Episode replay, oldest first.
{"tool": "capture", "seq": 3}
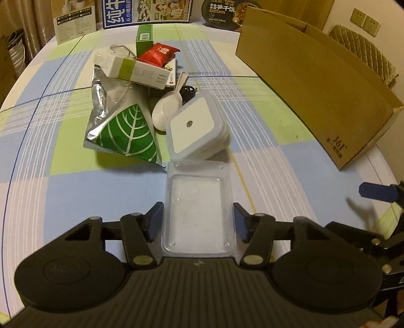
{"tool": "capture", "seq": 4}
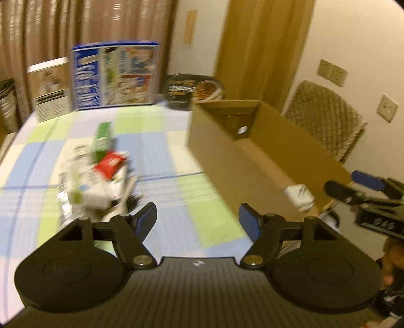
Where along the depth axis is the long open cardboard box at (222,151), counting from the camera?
32.4 cm.
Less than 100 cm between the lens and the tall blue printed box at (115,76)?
Yes.
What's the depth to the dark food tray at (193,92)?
60.2 cm.
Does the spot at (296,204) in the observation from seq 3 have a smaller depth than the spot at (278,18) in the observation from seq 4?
Yes.
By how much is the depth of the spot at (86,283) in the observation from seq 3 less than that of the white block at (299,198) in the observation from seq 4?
30.2 cm.
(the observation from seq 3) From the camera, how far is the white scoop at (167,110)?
21.3 cm.
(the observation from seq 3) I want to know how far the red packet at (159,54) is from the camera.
25.3 cm.
